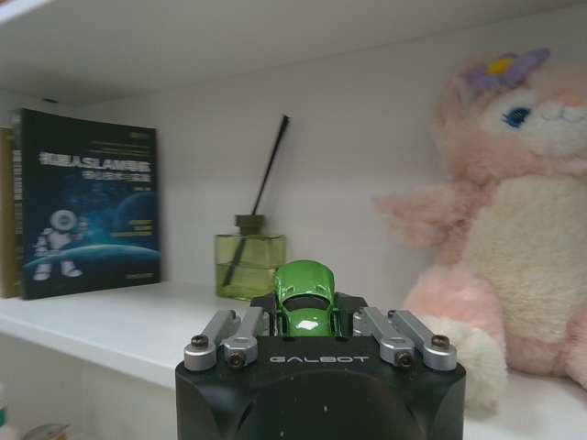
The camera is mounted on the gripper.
Is pixel [58, 167] farther from the camera than pixel [100, 417]? True or false?
Answer: False.
What's the straight distance from pixel [58, 167] over to pixel [368, 81], in centimetres?
Answer: 33.5
I'd like the distance from the camera to pixel [461, 230]. In centimetres, please.
Answer: 22.3
which one closer to camera, pixel [571, 271] or pixel [250, 188]?
Answer: pixel [571, 271]
